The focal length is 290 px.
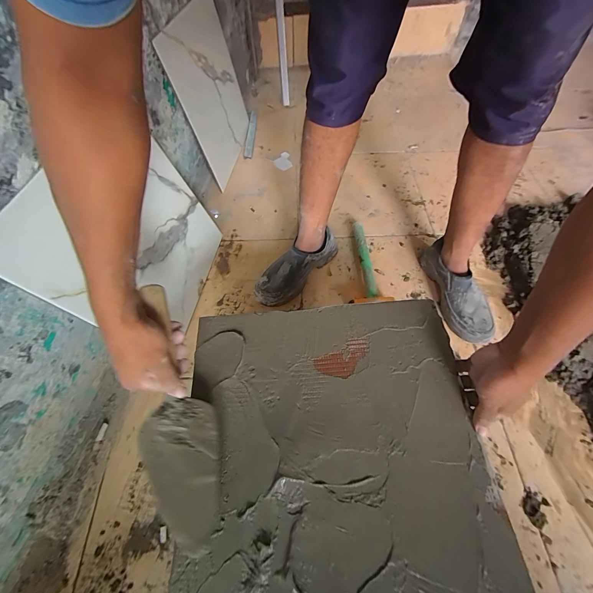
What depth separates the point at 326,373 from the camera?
17.13 inches

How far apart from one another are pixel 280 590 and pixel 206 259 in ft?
2.207

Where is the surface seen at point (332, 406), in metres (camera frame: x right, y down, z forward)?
(0.052, 0.158, 0.410)

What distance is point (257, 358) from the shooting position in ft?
1.464

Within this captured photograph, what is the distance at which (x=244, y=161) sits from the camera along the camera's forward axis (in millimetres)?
1040

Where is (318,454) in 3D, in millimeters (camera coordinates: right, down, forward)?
(29, 209, 378)

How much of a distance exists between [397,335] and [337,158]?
1.242ft

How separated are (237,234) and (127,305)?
0.594 meters

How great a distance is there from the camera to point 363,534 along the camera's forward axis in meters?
0.338

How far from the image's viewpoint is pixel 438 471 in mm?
369

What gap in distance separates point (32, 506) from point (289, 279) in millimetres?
629

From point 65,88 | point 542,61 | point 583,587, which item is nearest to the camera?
point 65,88

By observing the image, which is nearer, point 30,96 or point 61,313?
point 30,96

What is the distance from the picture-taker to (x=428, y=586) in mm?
314

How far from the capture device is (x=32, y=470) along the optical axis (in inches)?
18.98

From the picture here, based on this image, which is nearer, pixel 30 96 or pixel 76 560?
pixel 30 96

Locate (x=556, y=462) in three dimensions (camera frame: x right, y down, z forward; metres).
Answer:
(0.504, 0.321, 0.556)

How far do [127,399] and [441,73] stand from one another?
5.915 ft

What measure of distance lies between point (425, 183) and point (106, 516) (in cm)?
120.1

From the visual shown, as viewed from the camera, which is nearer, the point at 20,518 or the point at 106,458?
the point at 20,518

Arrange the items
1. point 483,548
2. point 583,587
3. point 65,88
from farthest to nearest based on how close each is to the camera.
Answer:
point 583,587 → point 483,548 → point 65,88

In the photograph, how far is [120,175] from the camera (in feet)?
0.877

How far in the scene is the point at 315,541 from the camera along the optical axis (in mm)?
337
